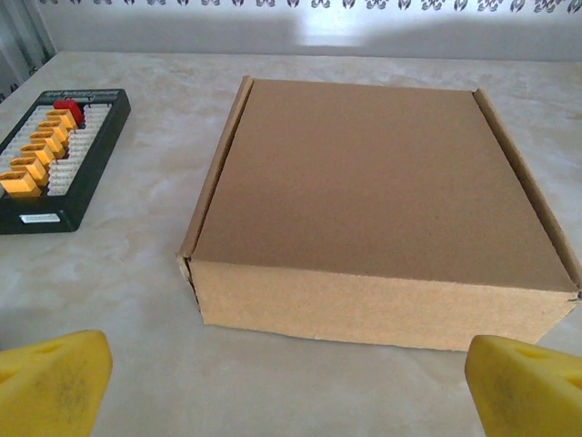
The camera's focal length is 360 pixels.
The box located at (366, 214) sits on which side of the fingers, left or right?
right
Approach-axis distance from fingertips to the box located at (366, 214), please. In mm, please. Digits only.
69
